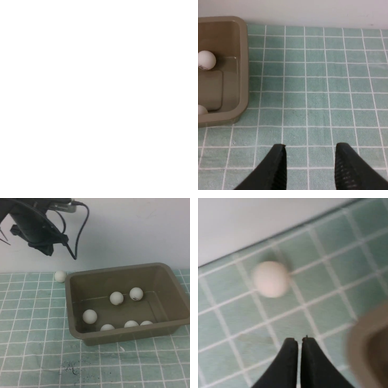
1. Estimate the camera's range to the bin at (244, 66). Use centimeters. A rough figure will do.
43 cm.
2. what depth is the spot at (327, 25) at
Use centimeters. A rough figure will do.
62 cm.
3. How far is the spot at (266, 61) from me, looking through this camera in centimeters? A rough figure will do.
56 cm.
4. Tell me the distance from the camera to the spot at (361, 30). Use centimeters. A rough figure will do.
60 cm.
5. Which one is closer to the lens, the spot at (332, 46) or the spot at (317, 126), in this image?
The spot at (317, 126).
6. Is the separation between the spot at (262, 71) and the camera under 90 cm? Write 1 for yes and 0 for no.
1
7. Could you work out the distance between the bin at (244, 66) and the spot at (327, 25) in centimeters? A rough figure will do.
28 cm.
